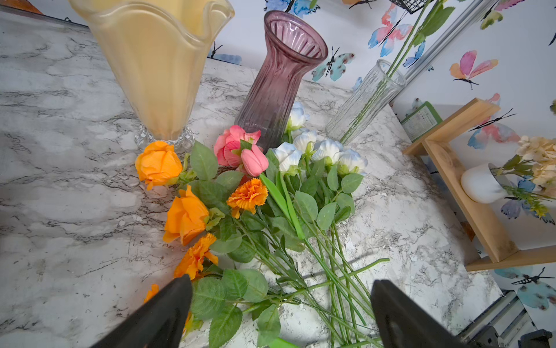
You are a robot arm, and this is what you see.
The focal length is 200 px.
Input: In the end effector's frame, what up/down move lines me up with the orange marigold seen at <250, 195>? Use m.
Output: In the gripper's frame, the vertical correction needed to align with the orange marigold seen at <250, 195> is 0.059 m down.
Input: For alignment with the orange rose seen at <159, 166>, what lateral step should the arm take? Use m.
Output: Around 0.175 m to the left.
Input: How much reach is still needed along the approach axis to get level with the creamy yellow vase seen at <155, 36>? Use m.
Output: Estimated 0.136 m.
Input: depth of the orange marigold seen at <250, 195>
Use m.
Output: I'd say 0.279 m.
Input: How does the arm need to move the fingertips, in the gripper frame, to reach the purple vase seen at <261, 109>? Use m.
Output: The fingertips need to go 0.032 m to the left, 0.034 m up and 0.285 m forward.
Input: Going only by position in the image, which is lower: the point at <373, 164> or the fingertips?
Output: In the image, the fingertips appear lower than the point at <373, 164>.
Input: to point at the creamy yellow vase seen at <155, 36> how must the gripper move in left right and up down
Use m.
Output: Slide 0.107 m to the left and 0.113 m up.
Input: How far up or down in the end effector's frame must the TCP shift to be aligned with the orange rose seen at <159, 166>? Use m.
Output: The up/down move of the end effector in its own frame that lines it up with the orange rose seen at <159, 166> is 0.025 m down.
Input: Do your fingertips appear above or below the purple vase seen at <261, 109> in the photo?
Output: The fingertips appear below the purple vase seen at <261, 109> in the photo.
